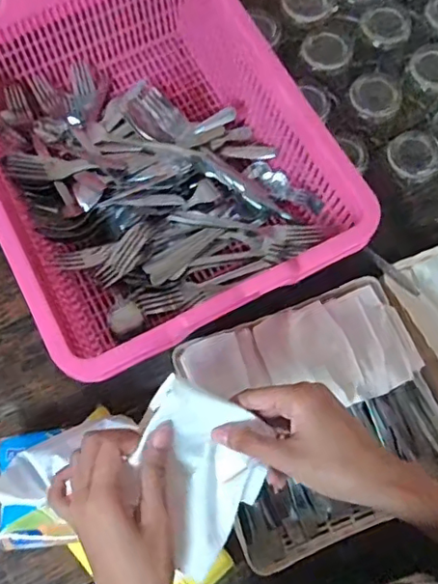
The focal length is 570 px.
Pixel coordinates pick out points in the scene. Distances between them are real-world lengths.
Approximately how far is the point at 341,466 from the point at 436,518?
0.208 feet

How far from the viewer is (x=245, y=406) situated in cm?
38.3

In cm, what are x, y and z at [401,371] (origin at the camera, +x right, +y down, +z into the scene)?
(16.5, 7.2, 51.6)

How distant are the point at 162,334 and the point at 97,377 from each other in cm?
6.5

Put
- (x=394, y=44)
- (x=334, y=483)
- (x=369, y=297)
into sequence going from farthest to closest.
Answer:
(x=394, y=44) > (x=369, y=297) > (x=334, y=483)

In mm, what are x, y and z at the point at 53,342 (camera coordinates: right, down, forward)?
(-138, 42, 466)

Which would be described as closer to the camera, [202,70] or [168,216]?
[168,216]

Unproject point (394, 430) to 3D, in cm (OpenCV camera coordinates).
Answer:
(16.2, 12.8, 52.5)

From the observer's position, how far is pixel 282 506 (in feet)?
1.687

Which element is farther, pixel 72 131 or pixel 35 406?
pixel 72 131

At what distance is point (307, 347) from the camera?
50.7 cm

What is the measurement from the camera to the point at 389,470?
352mm

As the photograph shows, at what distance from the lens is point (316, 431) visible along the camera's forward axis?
0.363m

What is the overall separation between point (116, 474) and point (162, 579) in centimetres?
6.9

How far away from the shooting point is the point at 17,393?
0.573m

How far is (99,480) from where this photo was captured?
336 millimetres

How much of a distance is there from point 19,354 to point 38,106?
280mm

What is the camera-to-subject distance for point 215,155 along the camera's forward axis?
60.4 centimetres

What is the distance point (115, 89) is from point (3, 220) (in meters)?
0.247

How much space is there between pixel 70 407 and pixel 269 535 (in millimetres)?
230

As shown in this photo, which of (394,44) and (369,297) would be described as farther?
(394,44)

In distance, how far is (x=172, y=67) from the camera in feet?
2.193

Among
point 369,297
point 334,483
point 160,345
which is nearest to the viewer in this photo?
point 334,483
